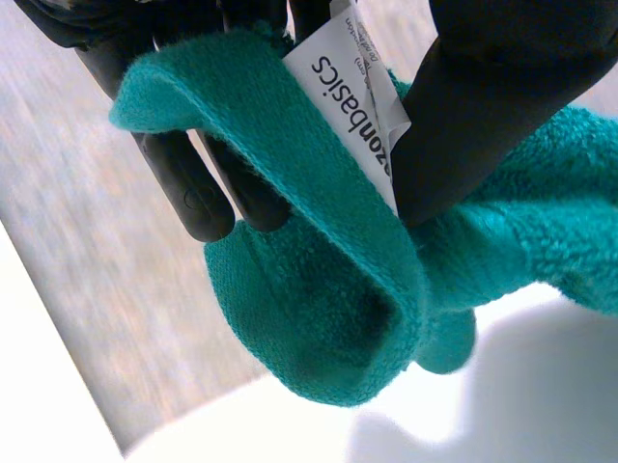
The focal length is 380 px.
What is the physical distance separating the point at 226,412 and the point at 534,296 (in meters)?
0.475

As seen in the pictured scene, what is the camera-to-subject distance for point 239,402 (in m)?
0.595

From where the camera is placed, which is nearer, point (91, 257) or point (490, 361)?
point (490, 361)

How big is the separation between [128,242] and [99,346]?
0.175 metres

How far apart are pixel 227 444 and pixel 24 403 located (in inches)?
10.12

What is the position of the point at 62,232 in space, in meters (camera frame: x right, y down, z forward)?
(-0.394, -0.003, 0.598)

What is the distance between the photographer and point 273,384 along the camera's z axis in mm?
608

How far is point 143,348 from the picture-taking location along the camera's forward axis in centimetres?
61.7

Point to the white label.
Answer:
(348, 87)

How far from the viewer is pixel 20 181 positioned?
0.589 meters

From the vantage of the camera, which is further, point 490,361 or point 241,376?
point 241,376

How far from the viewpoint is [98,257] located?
60.5 centimetres

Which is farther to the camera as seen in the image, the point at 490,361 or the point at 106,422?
the point at 106,422

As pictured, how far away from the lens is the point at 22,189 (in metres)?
0.590

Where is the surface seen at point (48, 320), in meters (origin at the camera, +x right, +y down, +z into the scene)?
(-0.403, 0.133, 0.580)

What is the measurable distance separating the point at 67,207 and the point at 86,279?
11.8 cm

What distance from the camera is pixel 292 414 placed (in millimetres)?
501

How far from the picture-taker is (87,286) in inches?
23.80
